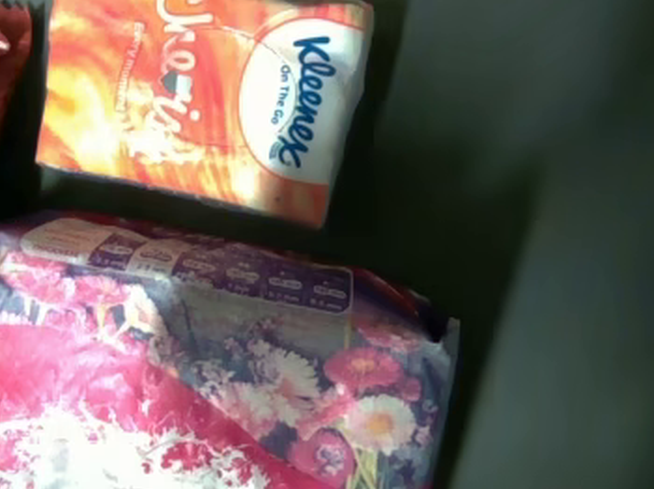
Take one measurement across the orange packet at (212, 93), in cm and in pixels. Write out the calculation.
Actual size ≈ 7.2 cm
Edge pixels: (50, 69), (349, 115)
Size in pixels = √((349 - 50)² + (115 - 69)²) = 303 px
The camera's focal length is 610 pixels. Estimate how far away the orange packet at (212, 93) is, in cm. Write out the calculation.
Distance = focal length · actual size / size in pixels = 610 · 7.2 / 303 = 14.5 cm
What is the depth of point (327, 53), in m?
0.14
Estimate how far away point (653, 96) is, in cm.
15.6
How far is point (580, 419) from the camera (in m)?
0.18
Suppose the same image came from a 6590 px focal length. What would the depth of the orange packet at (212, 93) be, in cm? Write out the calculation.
Distance = focal length · actual size / size in pixels = 6590 · 7.2 / 303 = 156.6 cm
